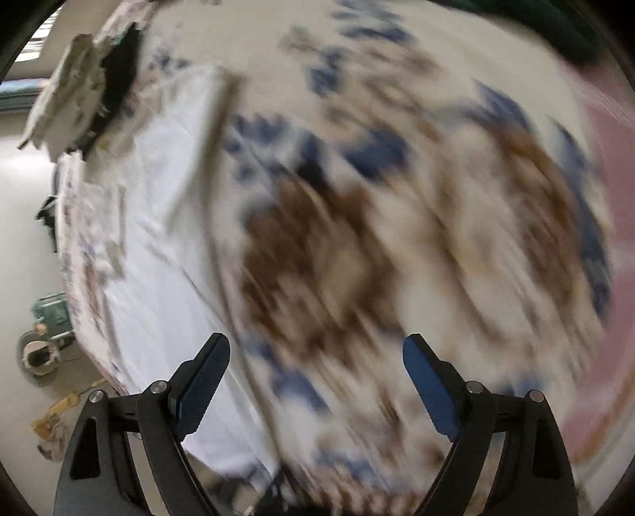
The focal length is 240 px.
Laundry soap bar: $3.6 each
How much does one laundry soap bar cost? One laundry soap bar costs $3.6.
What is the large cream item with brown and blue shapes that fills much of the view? It looks like a blanket or bed cover.
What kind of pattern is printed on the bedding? Floral
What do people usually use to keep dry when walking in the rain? An umbrella or raincoat
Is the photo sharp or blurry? Much of the photo is blurry, as if the camera was moving.
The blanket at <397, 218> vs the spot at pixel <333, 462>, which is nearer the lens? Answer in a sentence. The blanket at <397, 218> is closer.
